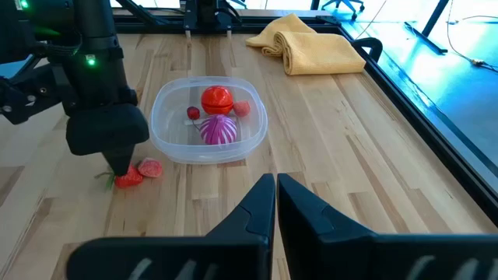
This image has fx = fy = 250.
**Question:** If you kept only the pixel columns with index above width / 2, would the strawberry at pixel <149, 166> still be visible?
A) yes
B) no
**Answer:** B)

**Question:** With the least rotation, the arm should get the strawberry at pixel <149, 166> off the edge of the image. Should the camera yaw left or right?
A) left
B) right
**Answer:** B)

